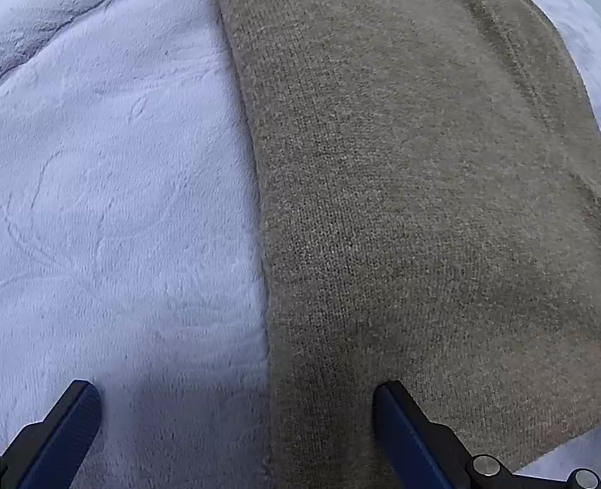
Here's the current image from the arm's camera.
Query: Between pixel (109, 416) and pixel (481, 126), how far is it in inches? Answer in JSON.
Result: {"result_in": 6.4}
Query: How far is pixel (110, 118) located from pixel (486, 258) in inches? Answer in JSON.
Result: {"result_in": 5.3}
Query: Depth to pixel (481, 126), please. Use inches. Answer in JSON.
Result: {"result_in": 5.3}
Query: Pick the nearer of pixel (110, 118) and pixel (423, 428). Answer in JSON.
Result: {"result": "pixel (423, 428)"}
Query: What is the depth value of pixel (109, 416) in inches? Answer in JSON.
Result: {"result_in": 3.7}
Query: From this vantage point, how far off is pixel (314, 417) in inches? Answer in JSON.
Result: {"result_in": 4.0}
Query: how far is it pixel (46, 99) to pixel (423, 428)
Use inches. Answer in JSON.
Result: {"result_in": 6.2}
